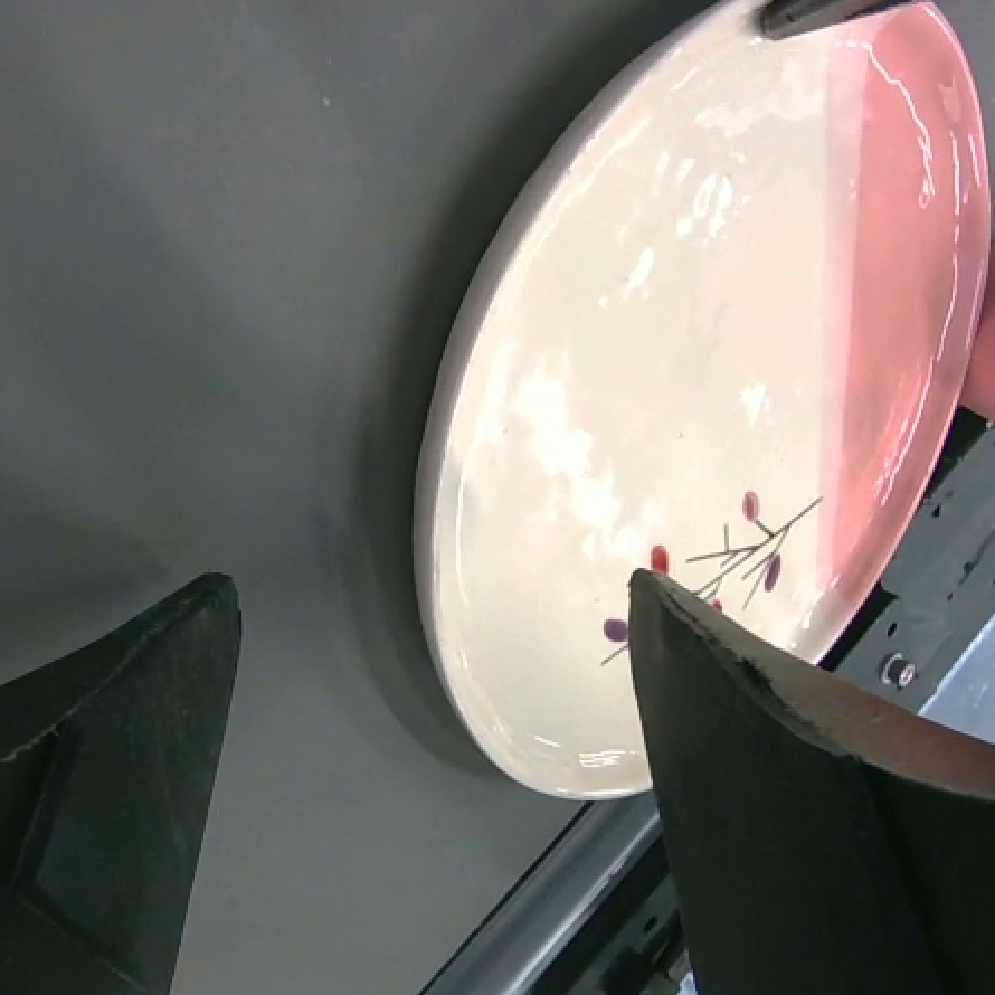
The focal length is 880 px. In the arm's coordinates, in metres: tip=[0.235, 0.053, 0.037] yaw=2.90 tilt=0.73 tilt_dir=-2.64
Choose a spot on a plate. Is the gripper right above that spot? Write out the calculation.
Plate: at (707, 358)
Where the gripper would land: (357, 535)
Offset right in the picture ≈ 0.092 m
Offset up in the picture ≈ 0.022 m
Picture right, in the arm's axes = (cos(yaw), sin(yaw)) = (cos(2.90), sin(2.90)) = (-0.971, 0.239)
Picture up, in the arm's axes = (-sin(yaw), cos(yaw)) = (-0.239, -0.971)
Move = offset right × picture right + offset up × picture up = 0.092 × (-0.971, 0.239) + 0.022 × (-0.239, -0.971) = (-0.095, 0.001) m
Goal = tip + move = (0.235, 0.053) + (-0.095, 0.001) = (0.140, 0.054) m
Length of the move = √((-0.095)² + 0.001²) = 0.095 m
Lined up (within 0.02 m)? 0.095 ≥ 0.02, so no
